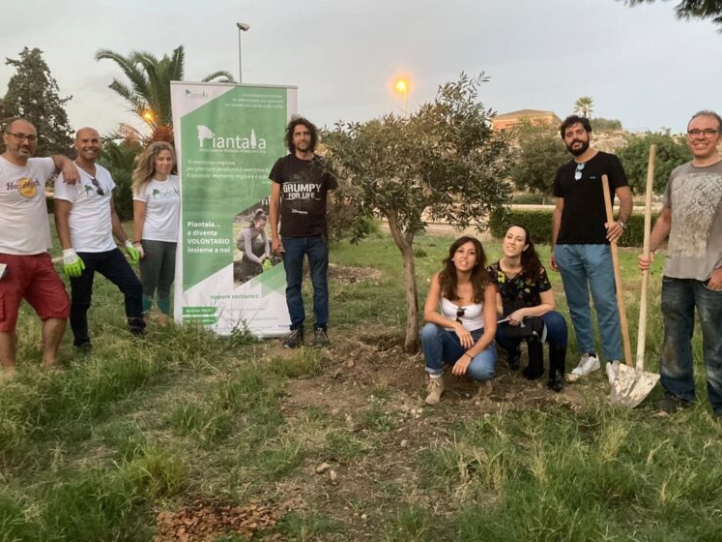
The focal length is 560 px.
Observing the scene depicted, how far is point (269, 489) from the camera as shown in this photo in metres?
2.89

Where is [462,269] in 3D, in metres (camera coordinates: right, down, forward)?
(0.72, -0.01, 4.01)

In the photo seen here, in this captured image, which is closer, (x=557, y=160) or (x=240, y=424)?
(x=240, y=424)

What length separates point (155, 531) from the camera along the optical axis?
8.30 ft

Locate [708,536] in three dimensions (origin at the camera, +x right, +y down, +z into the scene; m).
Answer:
(1.50, 1.15, 2.42)

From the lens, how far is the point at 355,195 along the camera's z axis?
170 inches

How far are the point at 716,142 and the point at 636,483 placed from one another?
213cm

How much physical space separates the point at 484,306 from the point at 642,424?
4.03ft

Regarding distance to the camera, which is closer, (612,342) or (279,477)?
(279,477)

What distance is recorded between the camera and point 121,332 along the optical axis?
5378 mm

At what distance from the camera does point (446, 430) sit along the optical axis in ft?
11.4

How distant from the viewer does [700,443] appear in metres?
3.23

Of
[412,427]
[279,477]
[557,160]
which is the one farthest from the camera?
[557,160]

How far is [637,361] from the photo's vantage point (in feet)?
12.9

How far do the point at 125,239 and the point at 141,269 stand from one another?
0.33 meters

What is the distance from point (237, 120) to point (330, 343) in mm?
2348

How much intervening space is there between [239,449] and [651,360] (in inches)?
139

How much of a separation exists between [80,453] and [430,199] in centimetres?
289

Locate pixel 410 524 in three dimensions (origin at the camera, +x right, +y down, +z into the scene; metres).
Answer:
(0.22, 1.12, 2.50)

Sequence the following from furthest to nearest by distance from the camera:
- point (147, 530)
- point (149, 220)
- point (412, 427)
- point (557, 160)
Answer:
1. point (557, 160)
2. point (149, 220)
3. point (412, 427)
4. point (147, 530)

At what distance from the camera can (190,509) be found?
270 centimetres

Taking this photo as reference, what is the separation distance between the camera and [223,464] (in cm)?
315

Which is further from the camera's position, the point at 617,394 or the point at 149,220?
the point at 149,220
